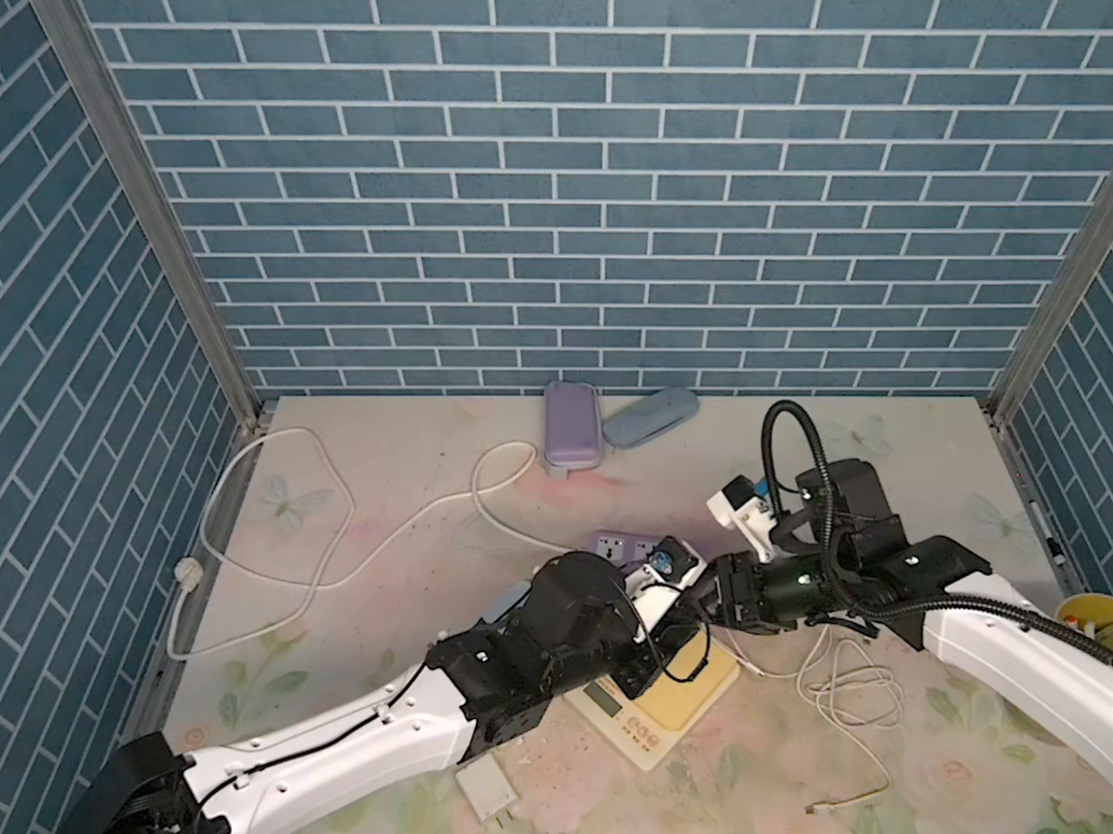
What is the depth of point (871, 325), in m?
1.153
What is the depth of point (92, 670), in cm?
89.6
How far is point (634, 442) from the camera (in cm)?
117.1
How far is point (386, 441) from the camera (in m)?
1.181
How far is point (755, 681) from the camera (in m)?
0.939
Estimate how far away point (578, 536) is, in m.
1.082
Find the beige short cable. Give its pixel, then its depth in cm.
(878, 791), 85.6 cm
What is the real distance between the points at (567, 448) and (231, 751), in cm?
72.6
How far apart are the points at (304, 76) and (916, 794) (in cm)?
104.5
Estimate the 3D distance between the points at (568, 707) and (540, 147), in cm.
66.4
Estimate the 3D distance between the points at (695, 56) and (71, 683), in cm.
96.7
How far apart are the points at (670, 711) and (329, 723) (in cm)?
47.6
